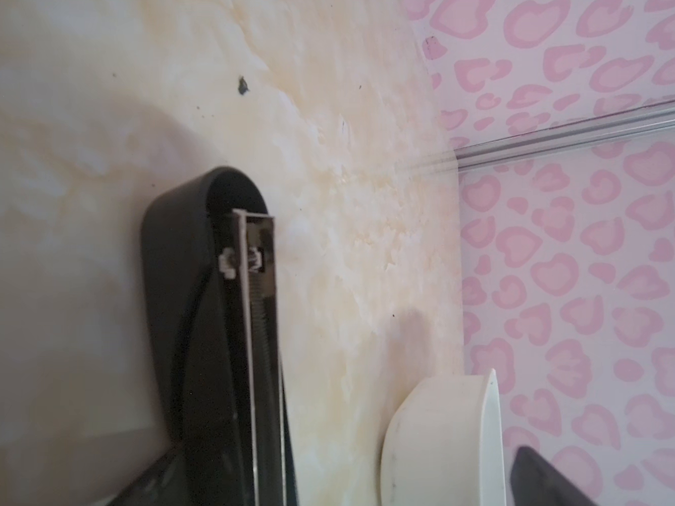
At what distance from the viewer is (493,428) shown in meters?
0.304

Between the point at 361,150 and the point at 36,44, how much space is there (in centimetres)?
17.9

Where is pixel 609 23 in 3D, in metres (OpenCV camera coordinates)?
(0.341, -0.267, 0.426)

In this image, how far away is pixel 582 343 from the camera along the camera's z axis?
0.545 meters

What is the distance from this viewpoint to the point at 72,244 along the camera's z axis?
8.0cm

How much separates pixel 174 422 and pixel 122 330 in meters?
0.028

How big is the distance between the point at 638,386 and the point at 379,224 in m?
0.543

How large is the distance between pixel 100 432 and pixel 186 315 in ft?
0.105

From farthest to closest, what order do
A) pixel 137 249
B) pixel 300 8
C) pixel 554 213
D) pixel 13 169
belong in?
pixel 554 213
pixel 300 8
pixel 137 249
pixel 13 169

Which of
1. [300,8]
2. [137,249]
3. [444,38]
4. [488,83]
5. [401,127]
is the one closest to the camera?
[137,249]

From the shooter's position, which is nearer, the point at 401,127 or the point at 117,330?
the point at 117,330

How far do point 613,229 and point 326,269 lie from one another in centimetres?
60.8

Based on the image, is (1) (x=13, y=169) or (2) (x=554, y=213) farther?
(2) (x=554, y=213)

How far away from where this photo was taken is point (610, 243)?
55.7 cm

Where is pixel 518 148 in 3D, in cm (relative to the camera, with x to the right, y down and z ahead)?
(34.1, -18.2, 63.3)

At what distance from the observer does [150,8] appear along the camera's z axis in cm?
10.4

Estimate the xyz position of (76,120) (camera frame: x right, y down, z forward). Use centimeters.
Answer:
(-6.1, -2.9, 8.4)

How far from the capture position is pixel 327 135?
19.5 cm

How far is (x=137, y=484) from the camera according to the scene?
7.7 centimetres

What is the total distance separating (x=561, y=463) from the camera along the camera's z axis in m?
0.521

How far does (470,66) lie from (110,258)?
540mm

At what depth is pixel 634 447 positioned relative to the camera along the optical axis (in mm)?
485

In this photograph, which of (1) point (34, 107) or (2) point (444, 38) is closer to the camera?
(1) point (34, 107)
